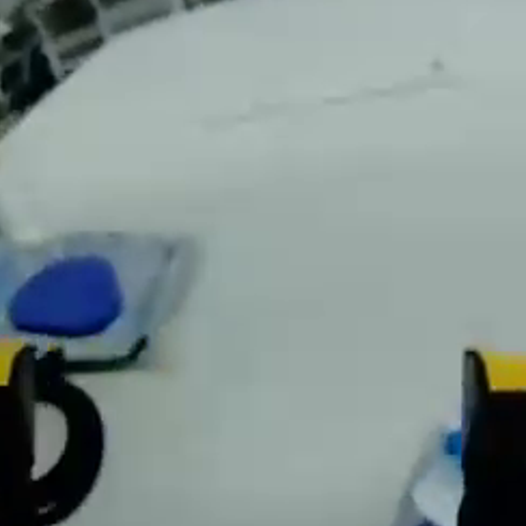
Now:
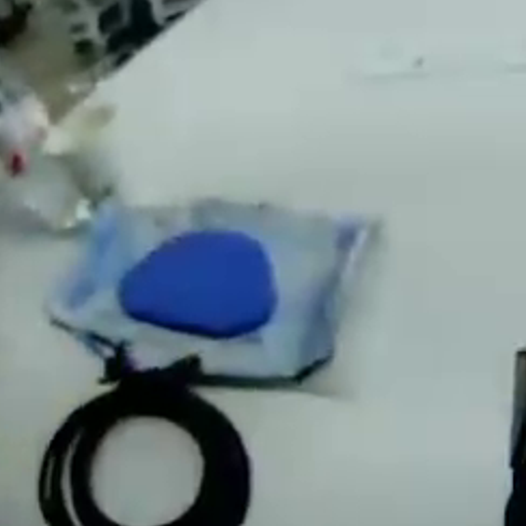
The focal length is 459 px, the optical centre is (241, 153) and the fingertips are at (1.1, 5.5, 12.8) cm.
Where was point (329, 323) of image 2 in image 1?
[151, 317]
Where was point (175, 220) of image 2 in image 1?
[51, 251]
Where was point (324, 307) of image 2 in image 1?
[149, 305]
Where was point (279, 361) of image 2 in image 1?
[117, 347]
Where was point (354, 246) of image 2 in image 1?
[174, 259]
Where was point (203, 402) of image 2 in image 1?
[72, 385]
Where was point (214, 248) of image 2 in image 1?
[77, 270]
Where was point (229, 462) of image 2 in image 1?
[86, 425]
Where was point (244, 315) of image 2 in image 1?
[97, 318]
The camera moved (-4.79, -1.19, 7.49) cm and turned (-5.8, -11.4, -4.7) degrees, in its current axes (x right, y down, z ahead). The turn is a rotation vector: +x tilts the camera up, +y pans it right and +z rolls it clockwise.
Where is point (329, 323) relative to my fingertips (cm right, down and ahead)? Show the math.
In image 1: (151, 317)
Lens distortion: too large to triangulate
Depth by eye ~ 19.3 cm
Right of the camera ~ 3.9 cm
Down from the camera ~ 7.7 cm
Offset = (right, down, depth) - fingertips = (3.9, 7.7, 19.3) - (1.1, 5.5, 12.8) = (2.8, 2.2, 6.5) cm
Between the fingers? no
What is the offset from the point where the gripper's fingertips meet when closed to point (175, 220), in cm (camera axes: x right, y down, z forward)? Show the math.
In image 1: (51, 251)
Lens distortion: too large to triangulate
Depth by eye ~ 32.8 cm
Right of the camera = (x - centre x) * depth / focal length = (175 - 241) * 32.8 / 459 = -4.7 cm
Down from the camera = (y - centre y) * depth / focal length = (220 - 153) * 32.8 / 459 = 4.8 cm
Offset = (right, down, depth) - fingertips = (-4.7, 4.8, 32.8) - (1.1, 5.5, 12.8) = (-5.8, -0.7, 20.0) cm
Between the fingers? no
